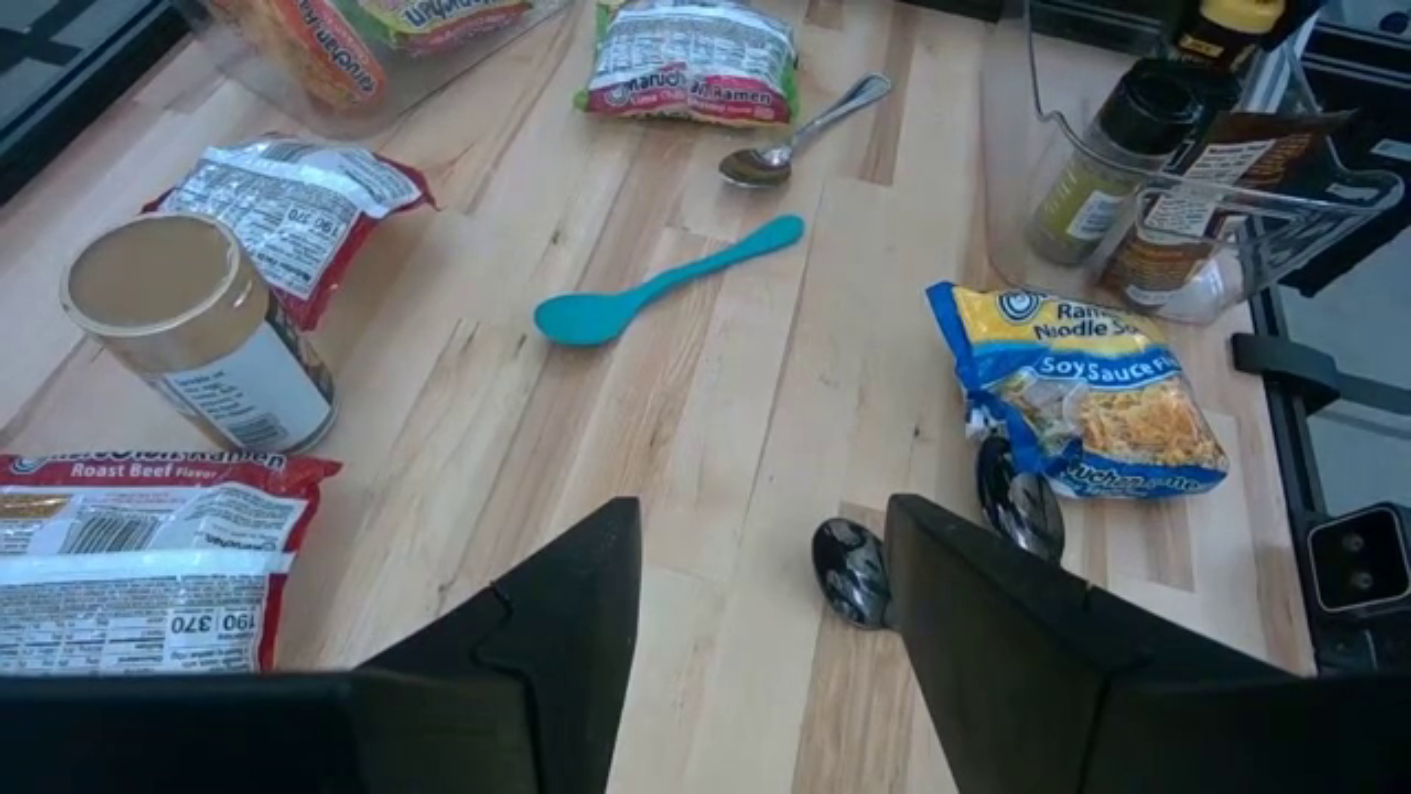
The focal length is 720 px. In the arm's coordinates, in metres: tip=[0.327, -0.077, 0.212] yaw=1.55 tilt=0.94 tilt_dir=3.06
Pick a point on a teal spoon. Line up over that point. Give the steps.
Teal spoon: pixel (585, 318)
Spot straight below the gripper: (692, 747)
Error right in the picture ≈ -0.062 m
Error up in the picture ≈ 0.207 m
Picture right, in the arm's axes = (cos(yaw), sin(yaw)) = (cos(1.55), sin(1.55)) = (0.021, 1.000)
Picture up, in the arm's axes = (-sin(yaw), cos(yaw)) = (-1.000, 0.021)
Move = error right * picture right + error up * picture up = -0.062 * (0.021, 1.000) + 0.207 * (-1.000, 0.021) = (-0.208, -0.058) m
Goal = tip + move = (0.327, -0.077) + (-0.208, -0.058) = (0.119, -0.135) m
Distance to move = sqrt((-0.208)^2 + (-0.058)^2) = 0.216 m
Lined up before moving (within 0.02 m)? 0.216 >= 0.02, so no
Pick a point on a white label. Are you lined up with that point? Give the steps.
White label: pixel (252, 393)
Spot straight below the gripper: (692, 747)
Error right in the picture ≈ -0.185 m
Error up in the picture ≈ 0.118 m
Picture right, in the arm's axes = (cos(yaw), sin(yaw)) = (cos(1.55), sin(1.55)) = (0.021, 1.000)
Picture up, in the arm's axes = (-sin(yaw), cos(yaw)) = (-1.000, 0.021)
Move = error right * picture right + error up * picture up = -0.185 * (0.021, 1.000) + 0.118 * (-1.000, 0.021) = (-0.122, -0.183) m
Goal = tip + move = (0.327, -0.077) + (-0.122, -0.183) = (0.205, -0.260) m
Distance to move = sqrt((-0.122)^2 + (-0.183)^2) = 0.220 m
Lined up (within 0.02 m)? 0.220 >= 0.02, so no
